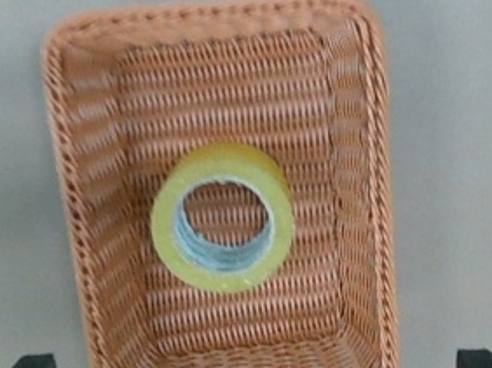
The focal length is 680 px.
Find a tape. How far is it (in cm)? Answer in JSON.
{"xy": [283, 220], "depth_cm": 52.7}
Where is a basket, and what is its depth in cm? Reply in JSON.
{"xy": [245, 367], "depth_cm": 58.0}
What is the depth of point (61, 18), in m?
0.527
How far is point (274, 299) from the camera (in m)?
0.586
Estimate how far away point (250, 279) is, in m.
0.534
